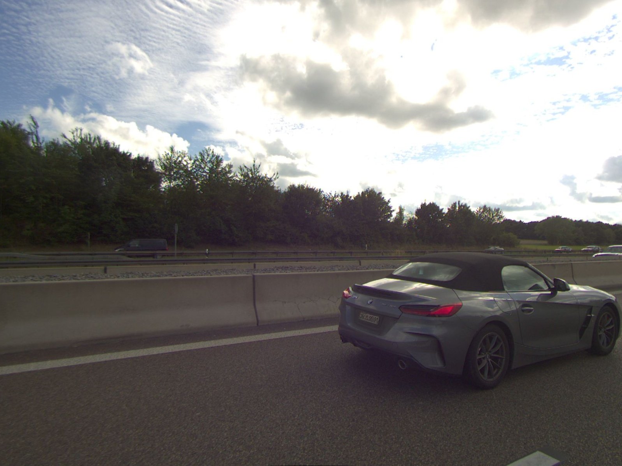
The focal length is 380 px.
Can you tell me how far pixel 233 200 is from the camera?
5473 cm

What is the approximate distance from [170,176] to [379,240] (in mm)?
32352

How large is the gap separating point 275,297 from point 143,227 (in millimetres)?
45435

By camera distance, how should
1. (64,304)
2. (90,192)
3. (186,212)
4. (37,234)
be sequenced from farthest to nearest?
(186,212) > (90,192) > (37,234) > (64,304)

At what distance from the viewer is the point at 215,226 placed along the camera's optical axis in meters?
47.3

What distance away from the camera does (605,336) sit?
229 inches

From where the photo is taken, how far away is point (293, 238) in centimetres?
5349

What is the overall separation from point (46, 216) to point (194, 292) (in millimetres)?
44789

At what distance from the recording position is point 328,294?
3.16m

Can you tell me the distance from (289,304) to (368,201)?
195 ft

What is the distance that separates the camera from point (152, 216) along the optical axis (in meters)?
44.4

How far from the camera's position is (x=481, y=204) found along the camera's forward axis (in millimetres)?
77681

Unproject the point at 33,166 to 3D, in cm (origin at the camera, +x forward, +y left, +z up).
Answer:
(4259, 3059, 708)

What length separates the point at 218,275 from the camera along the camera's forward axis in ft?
25.7

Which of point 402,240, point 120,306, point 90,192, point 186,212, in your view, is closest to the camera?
point 120,306

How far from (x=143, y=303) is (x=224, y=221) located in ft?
144

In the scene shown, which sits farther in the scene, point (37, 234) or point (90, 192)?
point (90, 192)

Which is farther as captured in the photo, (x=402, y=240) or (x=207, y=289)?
(x=402, y=240)

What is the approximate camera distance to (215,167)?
49236 millimetres

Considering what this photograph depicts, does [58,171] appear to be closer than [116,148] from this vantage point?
Yes

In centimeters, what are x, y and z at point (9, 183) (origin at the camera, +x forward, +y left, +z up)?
(3871, 3023, 474)

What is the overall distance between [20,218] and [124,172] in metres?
11.2

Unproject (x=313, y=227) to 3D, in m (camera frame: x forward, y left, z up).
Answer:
(55.05, -0.36, 0.70)
